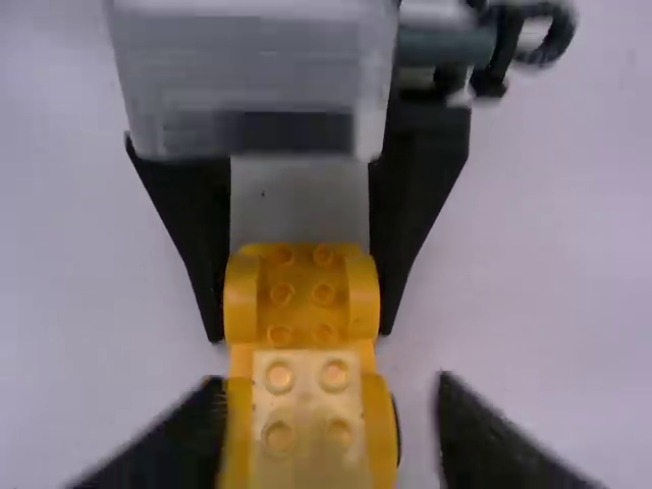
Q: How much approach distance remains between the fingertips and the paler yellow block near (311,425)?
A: Close to 9 mm.
